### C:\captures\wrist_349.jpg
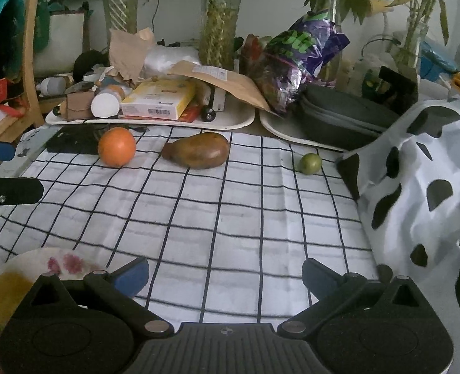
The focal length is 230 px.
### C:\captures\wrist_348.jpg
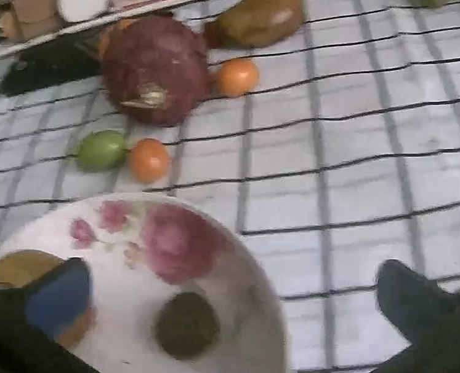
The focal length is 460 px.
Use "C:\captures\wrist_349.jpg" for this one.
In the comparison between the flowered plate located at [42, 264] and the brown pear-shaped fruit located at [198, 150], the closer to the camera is the flowered plate.
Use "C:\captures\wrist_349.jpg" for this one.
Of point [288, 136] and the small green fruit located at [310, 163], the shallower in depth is the small green fruit located at [310, 163].
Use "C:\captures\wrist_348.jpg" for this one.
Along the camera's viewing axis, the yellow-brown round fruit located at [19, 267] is 21 centimeters out.
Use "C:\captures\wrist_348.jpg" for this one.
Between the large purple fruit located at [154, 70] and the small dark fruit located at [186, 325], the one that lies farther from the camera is the large purple fruit.
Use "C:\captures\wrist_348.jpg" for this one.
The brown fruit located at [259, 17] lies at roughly 34 centimeters from the camera.
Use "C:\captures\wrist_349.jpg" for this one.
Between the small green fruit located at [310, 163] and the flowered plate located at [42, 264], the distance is 33 centimeters.
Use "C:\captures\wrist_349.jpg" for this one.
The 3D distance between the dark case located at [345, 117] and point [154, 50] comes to 41 centimeters.
